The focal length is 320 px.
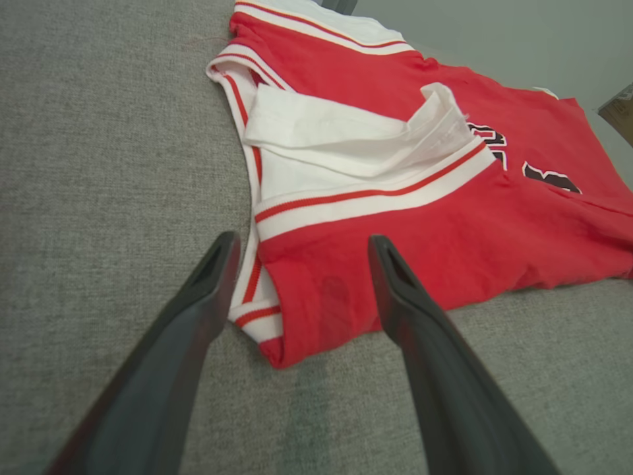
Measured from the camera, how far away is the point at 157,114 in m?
0.133

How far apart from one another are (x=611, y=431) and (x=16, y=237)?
0.271 meters

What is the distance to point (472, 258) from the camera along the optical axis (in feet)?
0.545

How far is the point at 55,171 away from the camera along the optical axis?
0.339ft

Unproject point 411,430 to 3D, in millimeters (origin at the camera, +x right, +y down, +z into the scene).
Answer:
(35, 71, 121)

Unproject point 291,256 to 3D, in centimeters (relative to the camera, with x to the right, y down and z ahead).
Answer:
(-1.0, 0.7, 12.4)

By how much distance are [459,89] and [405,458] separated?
10.10 inches

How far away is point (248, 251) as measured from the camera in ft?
0.400

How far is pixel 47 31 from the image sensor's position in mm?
130

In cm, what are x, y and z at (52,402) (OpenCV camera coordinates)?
(-7.0, 4.4, 7.9)

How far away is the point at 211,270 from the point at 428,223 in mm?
110

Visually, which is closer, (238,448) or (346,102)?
(238,448)

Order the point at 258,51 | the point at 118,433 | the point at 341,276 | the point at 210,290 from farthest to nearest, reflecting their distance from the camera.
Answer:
the point at 258,51, the point at 341,276, the point at 210,290, the point at 118,433

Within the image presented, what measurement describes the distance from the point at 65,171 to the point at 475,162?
193 millimetres

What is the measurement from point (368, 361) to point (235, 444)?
55 mm

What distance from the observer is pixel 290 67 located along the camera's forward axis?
0.588ft

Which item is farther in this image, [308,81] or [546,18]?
[546,18]

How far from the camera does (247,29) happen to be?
17.7cm

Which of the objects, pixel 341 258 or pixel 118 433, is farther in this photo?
pixel 341 258

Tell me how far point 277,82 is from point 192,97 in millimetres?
44

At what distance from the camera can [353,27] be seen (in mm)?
237

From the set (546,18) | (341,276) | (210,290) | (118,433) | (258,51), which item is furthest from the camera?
(546,18)

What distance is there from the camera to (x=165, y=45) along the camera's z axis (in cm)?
15.7
